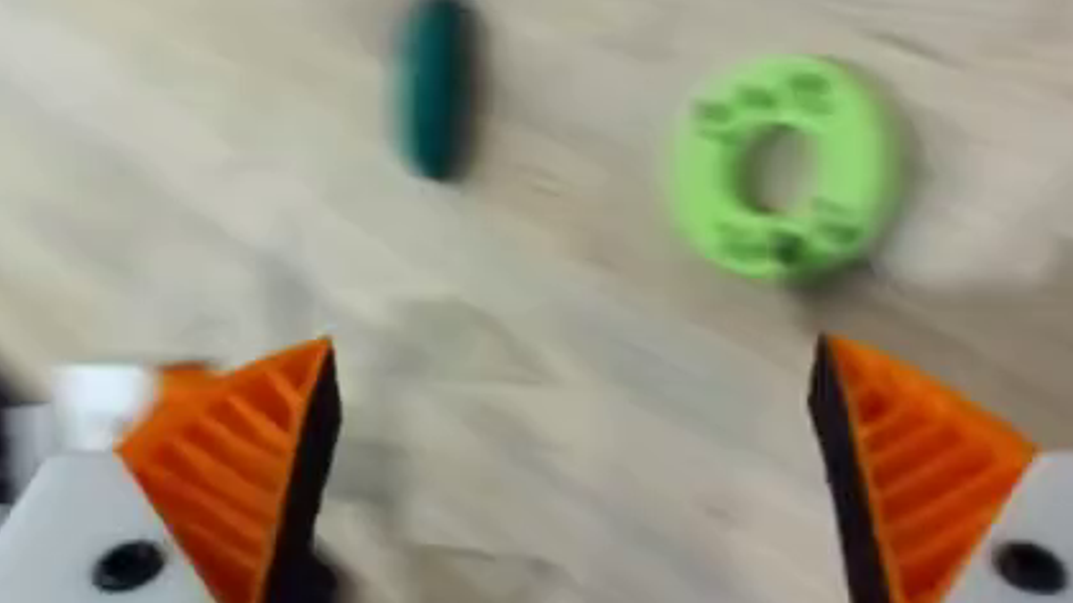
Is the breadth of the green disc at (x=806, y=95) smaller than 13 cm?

yep

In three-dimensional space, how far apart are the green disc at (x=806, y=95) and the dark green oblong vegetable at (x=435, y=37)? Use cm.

18.0

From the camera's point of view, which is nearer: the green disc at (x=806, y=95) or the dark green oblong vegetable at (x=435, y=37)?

green disc

